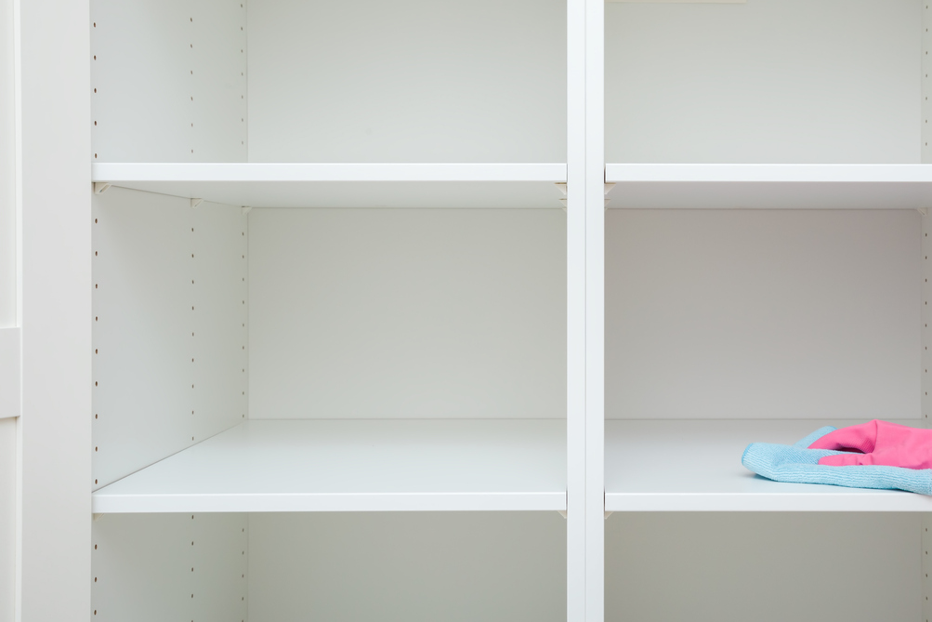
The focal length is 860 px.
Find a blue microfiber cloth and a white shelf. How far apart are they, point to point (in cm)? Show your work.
Blue microfiber cloth: at (833, 475), depth: about 85.5 cm
White shelf: at (345, 185), depth: about 87.6 cm
Difference in the image plane: about 57.1 cm
Depth difference = 87.6 - 85.5 = 2.1 cm
Total distance = sqrt(difference in the image plane^2 + depth difference^2) = sqrt(57.1^2 + 2.1^2) = 57.1 cm
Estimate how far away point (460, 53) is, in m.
1.19
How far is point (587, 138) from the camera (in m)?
0.82
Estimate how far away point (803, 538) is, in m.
1.21
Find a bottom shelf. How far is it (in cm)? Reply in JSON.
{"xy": [728, 483], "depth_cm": 86.7}
